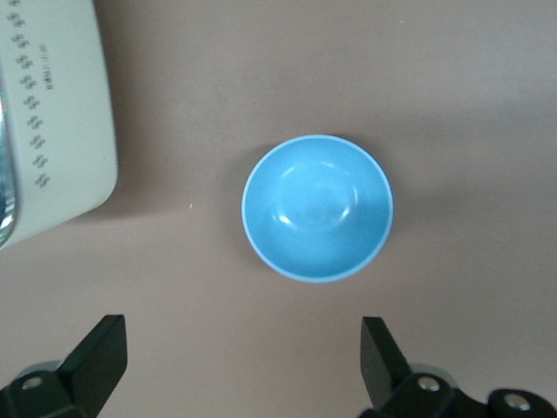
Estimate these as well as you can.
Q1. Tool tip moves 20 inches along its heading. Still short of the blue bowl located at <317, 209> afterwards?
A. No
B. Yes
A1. A

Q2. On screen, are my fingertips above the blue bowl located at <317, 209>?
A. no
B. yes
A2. A

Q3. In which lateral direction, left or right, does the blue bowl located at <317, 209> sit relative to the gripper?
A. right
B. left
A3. A

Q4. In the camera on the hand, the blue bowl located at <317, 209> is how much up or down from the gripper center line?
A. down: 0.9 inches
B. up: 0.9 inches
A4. B

